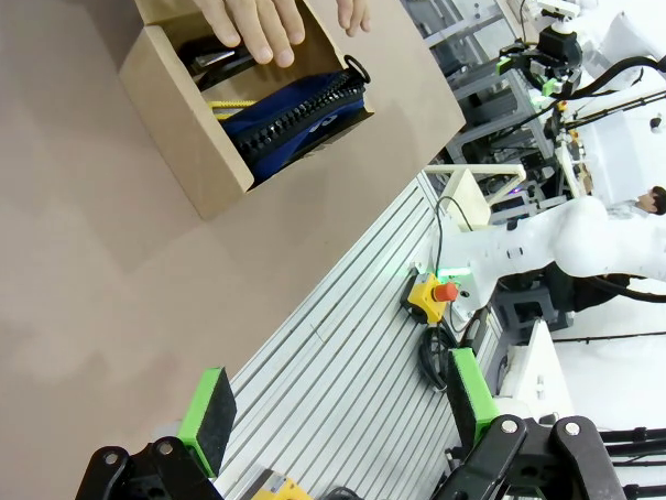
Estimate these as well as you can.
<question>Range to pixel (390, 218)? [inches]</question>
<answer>Close to 32.5 in.</answer>
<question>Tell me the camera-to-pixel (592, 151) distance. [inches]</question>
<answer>Its depth is about 78.3 in.</answer>
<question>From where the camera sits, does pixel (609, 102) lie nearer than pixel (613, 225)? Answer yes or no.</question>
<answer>No</answer>
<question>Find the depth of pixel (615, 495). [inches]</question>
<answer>Close to 2.5 in.</answer>
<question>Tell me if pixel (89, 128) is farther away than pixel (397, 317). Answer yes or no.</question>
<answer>No</answer>
